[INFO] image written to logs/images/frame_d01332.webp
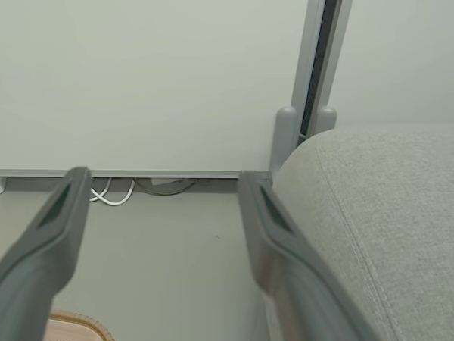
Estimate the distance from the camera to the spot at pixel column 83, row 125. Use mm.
749 millimeters
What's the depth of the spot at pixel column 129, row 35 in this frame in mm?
655 millimeters
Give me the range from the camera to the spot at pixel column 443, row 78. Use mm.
768 millimeters
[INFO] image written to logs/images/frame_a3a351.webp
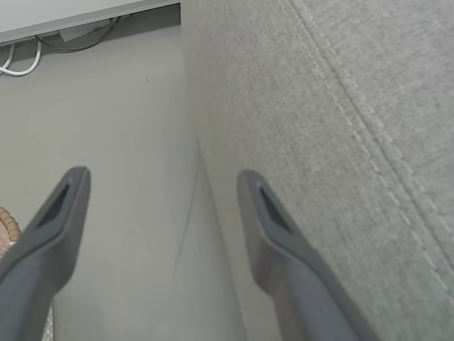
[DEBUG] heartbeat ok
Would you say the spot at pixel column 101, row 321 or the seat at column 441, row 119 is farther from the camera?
the spot at pixel column 101, row 321
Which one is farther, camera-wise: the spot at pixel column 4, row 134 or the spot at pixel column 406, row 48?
the spot at pixel column 4, row 134
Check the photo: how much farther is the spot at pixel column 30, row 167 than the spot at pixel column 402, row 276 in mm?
413 millimeters
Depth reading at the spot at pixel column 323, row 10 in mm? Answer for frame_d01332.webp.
681 millimeters
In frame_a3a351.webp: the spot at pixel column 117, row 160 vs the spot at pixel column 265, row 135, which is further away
the spot at pixel column 117, row 160
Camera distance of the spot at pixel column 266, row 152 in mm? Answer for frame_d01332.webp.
834 millimeters
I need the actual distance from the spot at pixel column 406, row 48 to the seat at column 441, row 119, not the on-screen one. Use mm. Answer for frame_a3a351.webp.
33 millimeters
